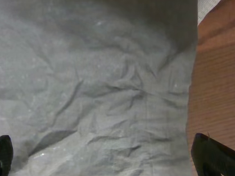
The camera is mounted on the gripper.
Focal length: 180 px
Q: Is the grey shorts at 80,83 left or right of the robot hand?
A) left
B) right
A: A)
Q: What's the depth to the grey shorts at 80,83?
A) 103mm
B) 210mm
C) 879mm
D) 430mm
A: B)
